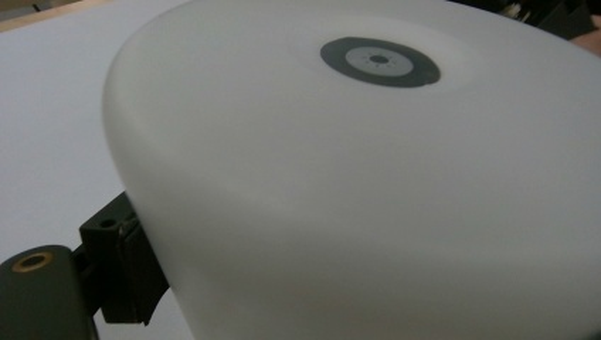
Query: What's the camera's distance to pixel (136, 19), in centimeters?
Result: 36.4 cm
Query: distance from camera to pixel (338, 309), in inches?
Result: 1.4 in
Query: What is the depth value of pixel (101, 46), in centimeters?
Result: 31.0 cm
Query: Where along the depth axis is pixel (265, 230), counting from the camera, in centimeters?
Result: 3.8 cm
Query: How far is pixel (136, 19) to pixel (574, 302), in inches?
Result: 17.5 in
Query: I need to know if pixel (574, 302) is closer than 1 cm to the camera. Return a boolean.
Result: false
